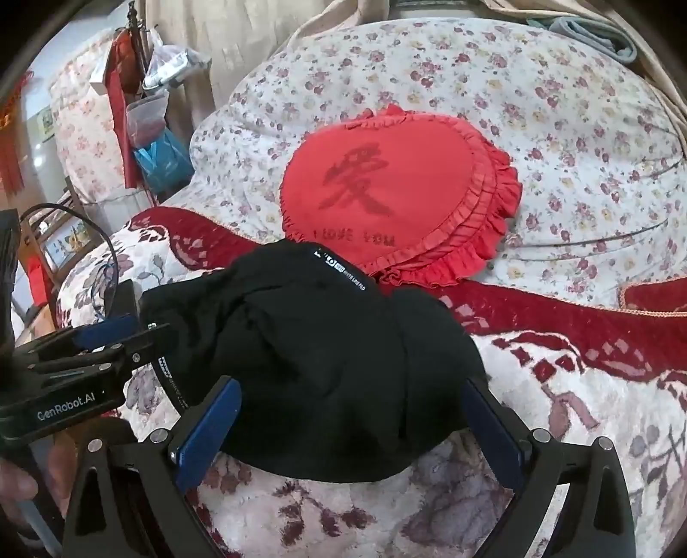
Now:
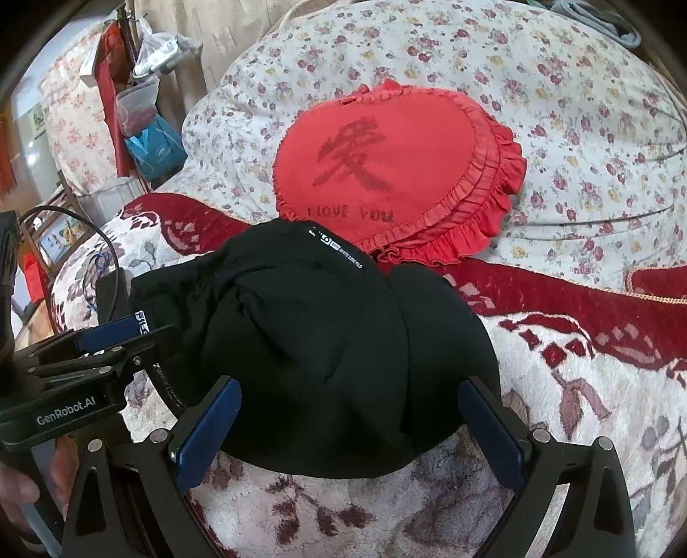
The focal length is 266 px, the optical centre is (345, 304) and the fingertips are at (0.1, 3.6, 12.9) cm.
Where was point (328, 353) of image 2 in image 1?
[332, 368]
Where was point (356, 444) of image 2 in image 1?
[358, 451]
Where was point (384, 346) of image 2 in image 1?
[384, 363]
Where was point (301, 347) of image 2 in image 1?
[306, 362]
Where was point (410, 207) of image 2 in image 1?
[411, 231]
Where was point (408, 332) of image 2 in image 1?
[406, 351]
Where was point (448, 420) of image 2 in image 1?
[442, 429]
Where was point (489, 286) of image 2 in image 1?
[484, 307]
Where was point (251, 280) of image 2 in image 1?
[259, 299]
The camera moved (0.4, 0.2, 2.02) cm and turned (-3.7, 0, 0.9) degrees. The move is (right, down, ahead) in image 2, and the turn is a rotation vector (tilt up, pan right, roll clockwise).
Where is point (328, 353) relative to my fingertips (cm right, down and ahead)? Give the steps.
Match in image 1: (332, 368)
Lens distortion: small
Corrected for the turn = (332, 368) rotated by (3.7, 0, -0.9) degrees = (333, 350)
Shift in x = 333 - 328 = 5 px, too small to triangulate
Depth by eye ~ 20.4 cm
Right of the camera = (x - centre x) * depth / focal length = (328 - 345) * 20.4 / 266 = -1.3 cm
Down from the camera = (y - centre y) * depth / focal length = (353 - 304) * 20.4 / 266 = 3.8 cm
Offset = (right, down, depth) - fingertips = (-1.3, 3.8, 20.4) - (0.1, 3.6, 12.9) = (-1.4, 0.2, 7.5) cm
Between the fingers? no
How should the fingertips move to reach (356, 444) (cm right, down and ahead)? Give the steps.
Match in image 1: (358, 451)
Lens distortion: too large to triangulate
Depth by eye ~ 17.0 cm
Right of the camera ~ 0.8 cm
Down from the camera ~ 9.9 cm
Offset = (right, down, depth) - fingertips = (0.8, 9.9, 17.0) - (0.1, 3.6, 12.9) = (0.7, 6.3, 4.1) cm
Between the fingers? no
